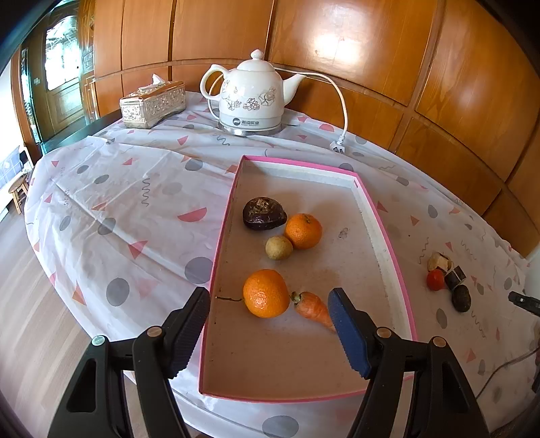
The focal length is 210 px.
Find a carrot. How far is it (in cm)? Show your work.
Location: (311, 308)
Opposite edges: (309, 319), (320, 297)
Apparent size = √((320 − 309)² + (319 − 297)²) = 25 px
Real size ≈ 2.1 cm
Distance from the camera = focal length × real size / apparent size = 210 × 2.1 / 25 = 17.6 cm
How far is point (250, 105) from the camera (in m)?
0.36
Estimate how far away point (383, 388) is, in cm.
4.3
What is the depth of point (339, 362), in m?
0.15
